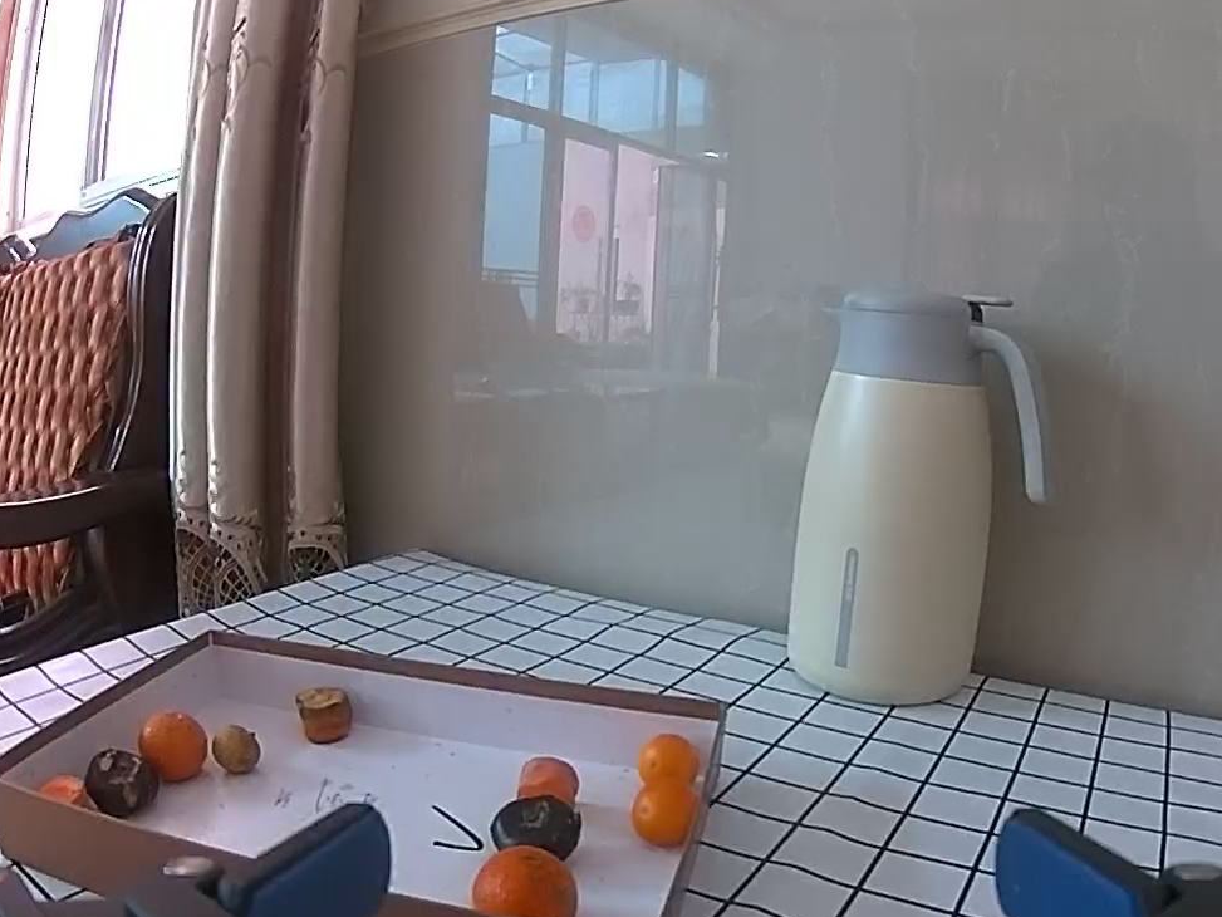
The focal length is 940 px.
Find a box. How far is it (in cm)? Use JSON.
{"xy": [437, 745], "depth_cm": 52.6}
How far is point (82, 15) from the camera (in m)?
1.309
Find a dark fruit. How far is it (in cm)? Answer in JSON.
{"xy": [548, 824], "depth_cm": 41.4}
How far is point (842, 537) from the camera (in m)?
0.612
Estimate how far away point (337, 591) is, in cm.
79.5
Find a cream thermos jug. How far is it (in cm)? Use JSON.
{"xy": [897, 479], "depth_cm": 59.1}
